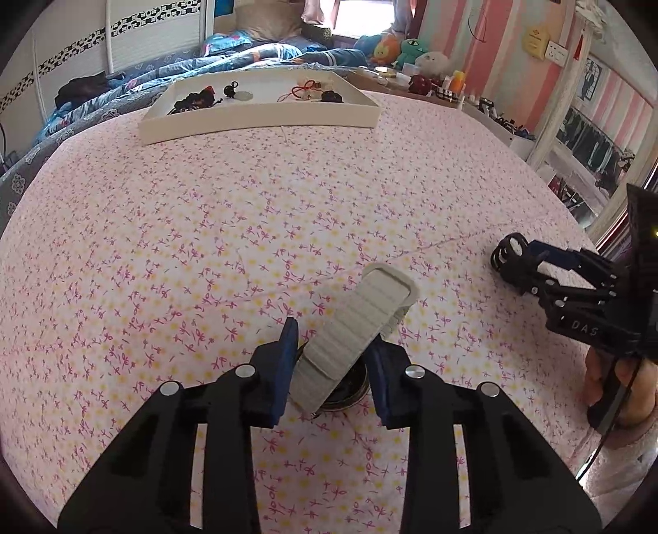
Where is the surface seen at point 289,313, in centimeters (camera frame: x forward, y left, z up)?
(14.8, 2.3, -3.0)

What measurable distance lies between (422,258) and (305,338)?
11.0cm

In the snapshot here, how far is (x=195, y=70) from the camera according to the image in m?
0.894

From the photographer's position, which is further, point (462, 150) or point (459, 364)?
point (462, 150)

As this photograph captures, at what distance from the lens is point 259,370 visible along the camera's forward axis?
80 millimetres

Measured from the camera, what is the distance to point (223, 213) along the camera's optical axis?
0.187 m

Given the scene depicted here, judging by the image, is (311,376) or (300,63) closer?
(311,376)

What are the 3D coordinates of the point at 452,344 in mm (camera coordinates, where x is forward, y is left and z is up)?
(149, -82, -55)

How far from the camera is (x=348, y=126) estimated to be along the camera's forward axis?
0.321 metres

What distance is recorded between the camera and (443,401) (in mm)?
61

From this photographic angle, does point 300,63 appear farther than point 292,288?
Yes

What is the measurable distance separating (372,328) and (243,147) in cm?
24.3

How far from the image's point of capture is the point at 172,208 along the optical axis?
18.3 centimetres

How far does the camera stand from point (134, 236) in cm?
16.0

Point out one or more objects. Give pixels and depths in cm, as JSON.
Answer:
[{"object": "white tray", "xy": [263, 115], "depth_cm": 27.2}, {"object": "bedspread", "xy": [206, 226], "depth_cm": 17.7}, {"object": "white ribbed strap", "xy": [358, 325], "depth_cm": 10.2}, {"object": "clip", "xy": [508, 255], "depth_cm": 18.0}]

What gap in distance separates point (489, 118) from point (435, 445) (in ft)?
2.908

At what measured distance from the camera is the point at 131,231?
16.2 cm

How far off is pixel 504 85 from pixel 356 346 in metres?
1.180
